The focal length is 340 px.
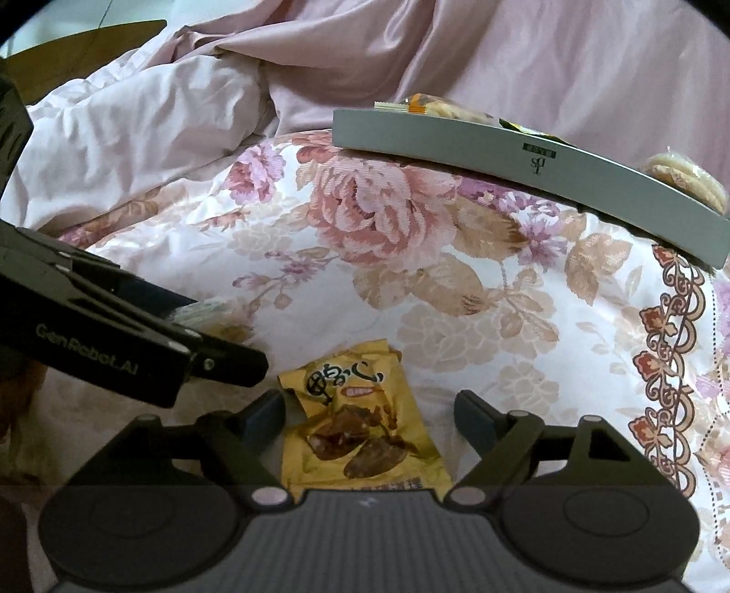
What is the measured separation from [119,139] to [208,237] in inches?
7.52

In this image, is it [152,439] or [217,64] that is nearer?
[152,439]

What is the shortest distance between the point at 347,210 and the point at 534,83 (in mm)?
400

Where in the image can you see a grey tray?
(502, 154)

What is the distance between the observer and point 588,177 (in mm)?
177

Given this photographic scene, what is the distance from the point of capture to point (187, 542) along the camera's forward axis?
3.9 centimetres

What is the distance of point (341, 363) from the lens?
0.14 m

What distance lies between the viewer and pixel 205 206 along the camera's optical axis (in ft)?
1.07

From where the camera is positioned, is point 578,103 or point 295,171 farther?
point 578,103

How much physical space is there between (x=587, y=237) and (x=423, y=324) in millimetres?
130

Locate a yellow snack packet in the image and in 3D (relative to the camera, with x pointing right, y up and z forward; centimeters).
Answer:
(360, 433), at (-0.4, -4.4, 12.1)

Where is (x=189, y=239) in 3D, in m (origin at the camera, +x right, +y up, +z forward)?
(-0.165, 0.070, 0.273)

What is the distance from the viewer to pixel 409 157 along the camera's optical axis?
0.25 m

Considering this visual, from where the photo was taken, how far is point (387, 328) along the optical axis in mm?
196

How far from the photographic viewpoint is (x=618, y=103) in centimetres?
31.7

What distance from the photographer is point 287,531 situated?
0.05 meters

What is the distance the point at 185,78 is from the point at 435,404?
0.47m

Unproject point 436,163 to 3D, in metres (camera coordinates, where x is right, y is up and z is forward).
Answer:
(0.054, 0.124, 0.249)

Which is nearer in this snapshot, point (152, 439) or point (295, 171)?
point (152, 439)
